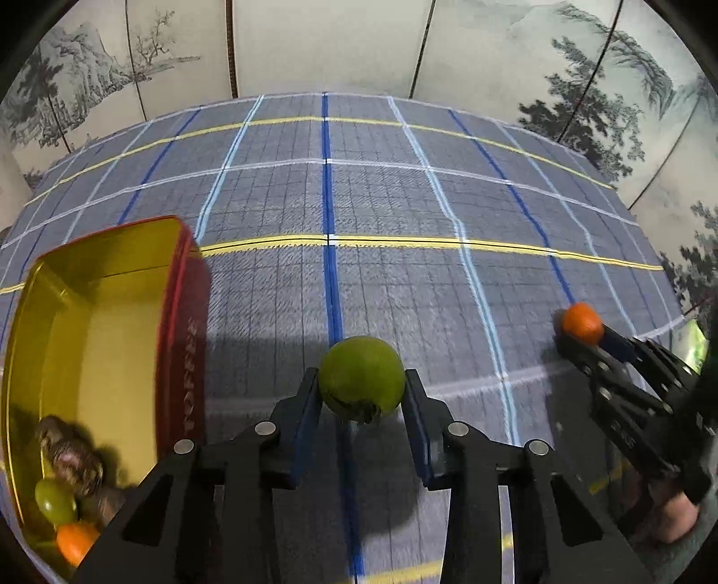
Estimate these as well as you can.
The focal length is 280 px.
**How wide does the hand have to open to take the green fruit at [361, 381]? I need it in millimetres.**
34 mm.

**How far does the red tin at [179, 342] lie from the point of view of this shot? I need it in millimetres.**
110 mm.

